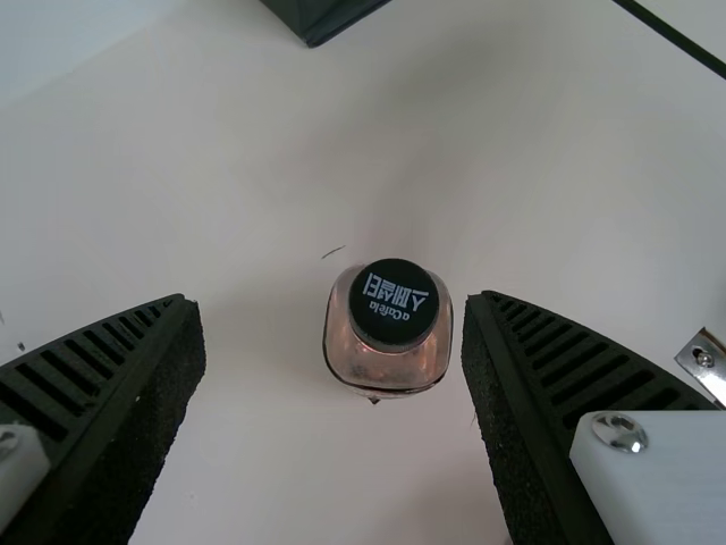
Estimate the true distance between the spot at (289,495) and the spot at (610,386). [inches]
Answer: About 11.3 inches, straight-line.
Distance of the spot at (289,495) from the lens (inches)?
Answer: That's 12.2 inches.
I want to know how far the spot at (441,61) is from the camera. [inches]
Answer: 17.0 inches, roughly.
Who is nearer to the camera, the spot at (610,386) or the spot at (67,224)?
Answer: The spot at (610,386) is nearer.
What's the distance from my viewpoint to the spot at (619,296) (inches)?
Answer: It's 14.0 inches away.
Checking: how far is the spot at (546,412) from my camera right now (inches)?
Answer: 3.0 inches from the camera.
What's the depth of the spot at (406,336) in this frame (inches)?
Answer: It's 7.1 inches away.
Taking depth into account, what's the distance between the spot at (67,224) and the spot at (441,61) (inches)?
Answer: It comes to 14.8 inches.
